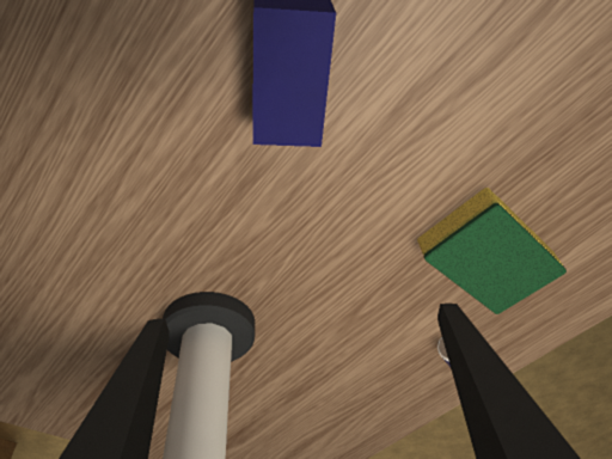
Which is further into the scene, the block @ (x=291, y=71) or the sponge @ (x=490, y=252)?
the sponge

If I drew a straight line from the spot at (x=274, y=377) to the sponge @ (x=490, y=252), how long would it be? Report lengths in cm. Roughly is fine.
28 centimetres

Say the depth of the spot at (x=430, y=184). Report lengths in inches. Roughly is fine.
15 inches

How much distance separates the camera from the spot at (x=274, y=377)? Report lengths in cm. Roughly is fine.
54 centimetres

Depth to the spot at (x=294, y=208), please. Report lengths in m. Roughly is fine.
0.39 metres

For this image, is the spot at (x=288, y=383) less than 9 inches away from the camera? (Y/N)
N

